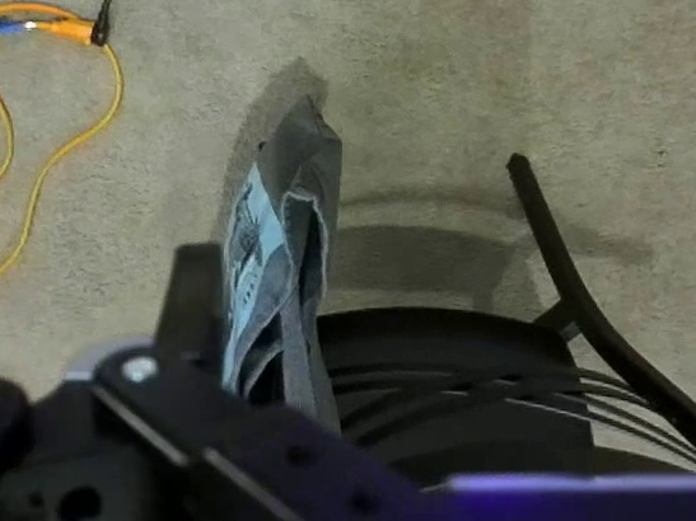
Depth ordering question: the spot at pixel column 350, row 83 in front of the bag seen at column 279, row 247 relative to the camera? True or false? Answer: False.
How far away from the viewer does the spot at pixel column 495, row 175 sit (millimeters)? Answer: 1604 millimeters.
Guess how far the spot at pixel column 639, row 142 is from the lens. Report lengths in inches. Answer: 63.0 inches.
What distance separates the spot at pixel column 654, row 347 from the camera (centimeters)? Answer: 179.3 centimeters.
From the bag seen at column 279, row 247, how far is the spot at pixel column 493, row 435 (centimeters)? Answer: 26.7 centimeters.
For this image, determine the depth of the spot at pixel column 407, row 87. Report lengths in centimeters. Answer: 151.5 centimeters.
